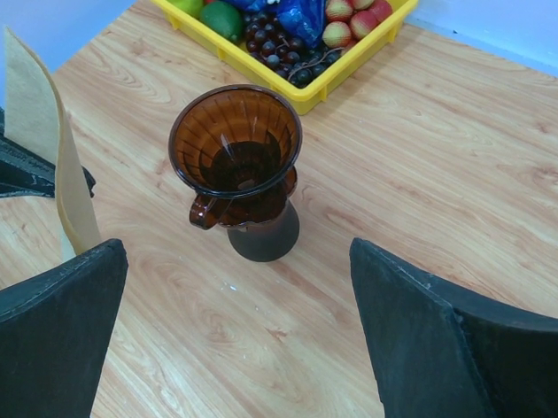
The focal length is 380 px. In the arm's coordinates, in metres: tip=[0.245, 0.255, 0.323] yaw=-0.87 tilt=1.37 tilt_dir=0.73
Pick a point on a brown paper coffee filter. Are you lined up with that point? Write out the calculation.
Brown paper coffee filter: at (37, 126)
Where the gripper would land, going straight down: (279, 351)
Error right in the image ≈ -0.074 m
Error up in the image ≈ 0.047 m
Image right, in the arm's axes = (cos(yaw), sin(yaw)) = (cos(-0.87), sin(-0.87)) = (0.645, -0.764)
Image up, in the arm's axes = (-sin(yaw), cos(yaw)) = (0.764, 0.645)
Move = error right × image right + error up × image up = -0.074 × (0.645, -0.764) + 0.047 × (0.764, 0.645) = (-0.012, 0.087) m
New position = tip + move = (0.245, 0.255) + (-0.012, 0.087) = (0.233, 0.342) m
Length of the move = √((-0.012)² + 0.087²) = 0.088 m
Lined up (within 0.02 m)? 0.088 ≥ 0.02, so no
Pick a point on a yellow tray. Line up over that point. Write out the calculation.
Yellow tray: at (306, 96)
Where the gripper would land, going straight down: (279, 351)
Error right in the image ≈ 0.055 m
Error up in the image ≈ 0.300 m
Image right, in the arm's axes = (cos(yaw), sin(yaw)) = (cos(-0.87), sin(-0.87)) = (0.645, -0.764)
Image up, in the arm's axes = (-sin(yaw), cos(yaw)) = (0.764, 0.645)
Move = error right × image right + error up × image up = 0.055 × (0.645, -0.764) + 0.300 × (0.764, 0.645) = (0.265, 0.151) m
New position = tip + move = (0.245, 0.255) + (0.265, 0.151) = (0.510, 0.406) m
Length of the move = √(0.265² + 0.151²) = 0.305 m
Lined up to begin with (within 0.02 m)? 0.305 ≥ 0.02, so no
